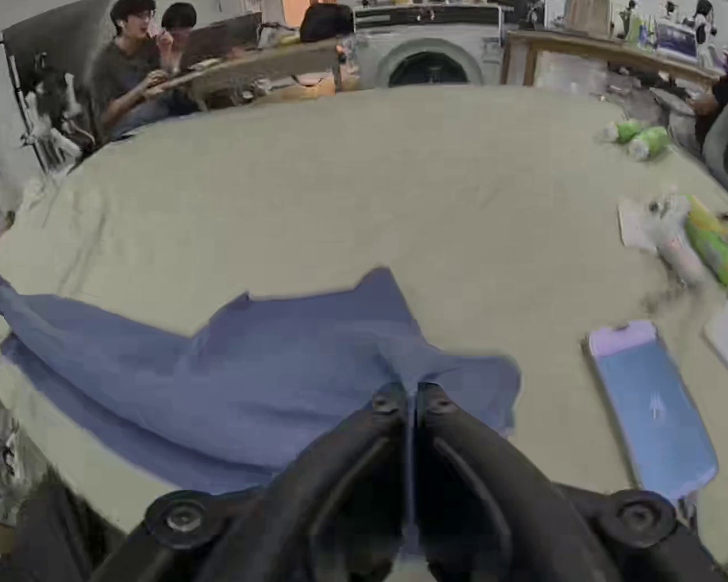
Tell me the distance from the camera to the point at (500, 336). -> That's 9.3 inches.
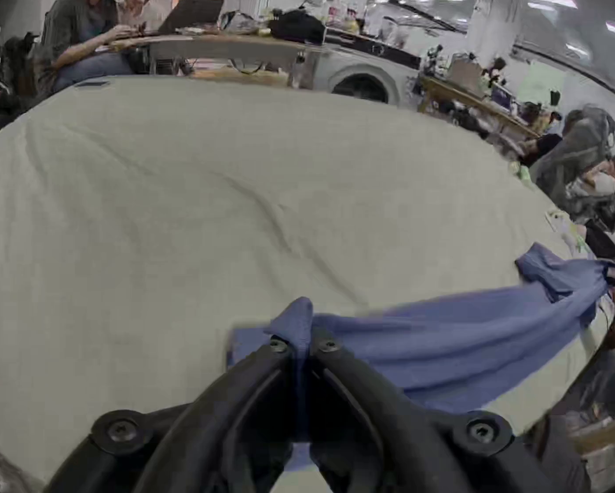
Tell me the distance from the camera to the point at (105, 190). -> That's 10.2 inches.
